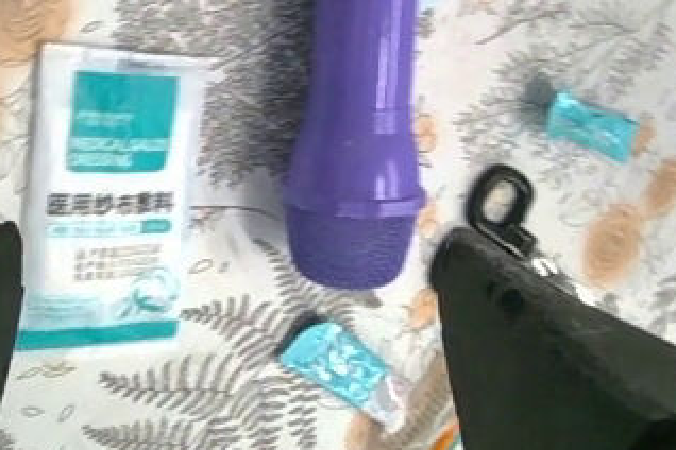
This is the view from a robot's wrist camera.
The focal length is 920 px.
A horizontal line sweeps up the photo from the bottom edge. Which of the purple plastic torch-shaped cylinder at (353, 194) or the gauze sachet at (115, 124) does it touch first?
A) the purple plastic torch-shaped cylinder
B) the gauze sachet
A

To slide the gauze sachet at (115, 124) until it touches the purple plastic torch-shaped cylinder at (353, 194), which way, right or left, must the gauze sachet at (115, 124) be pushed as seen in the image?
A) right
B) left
A

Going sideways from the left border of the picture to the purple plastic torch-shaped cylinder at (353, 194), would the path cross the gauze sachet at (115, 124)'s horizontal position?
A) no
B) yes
B

